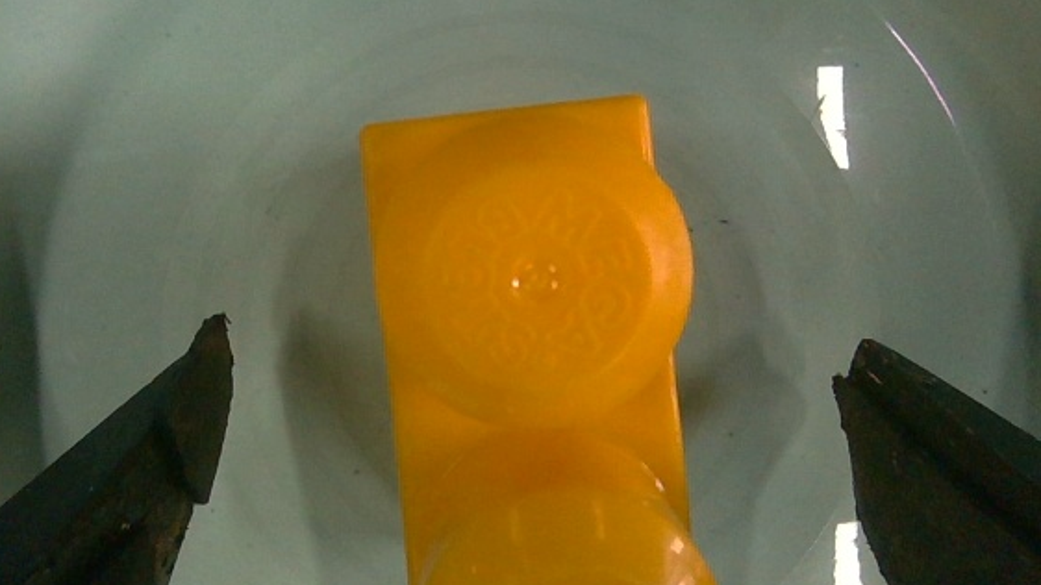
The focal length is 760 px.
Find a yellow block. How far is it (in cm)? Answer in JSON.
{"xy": [532, 345], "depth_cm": 7.0}
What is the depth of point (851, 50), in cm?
11.3
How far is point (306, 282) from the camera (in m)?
0.114
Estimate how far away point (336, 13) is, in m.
0.114
